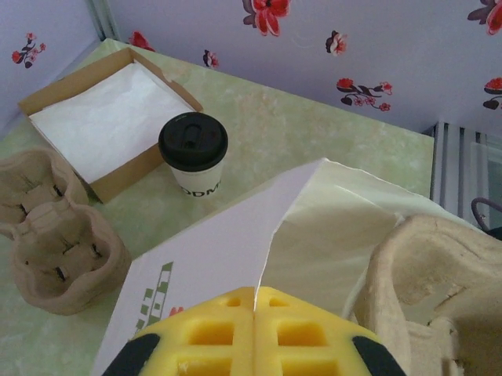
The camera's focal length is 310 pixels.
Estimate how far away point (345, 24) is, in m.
0.515
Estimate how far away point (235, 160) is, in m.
0.521
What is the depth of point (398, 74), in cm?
55.1
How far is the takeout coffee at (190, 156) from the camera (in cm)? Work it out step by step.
True size ≈ 8.4 cm
Edge pixels: (171, 168), (227, 135)
Apparent size = √((227 - 171)² + (168 - 135)²) = 65 px
Distance = focal length · true size / apparent size = 310 · 8.4 / 65 = 40.1 cm
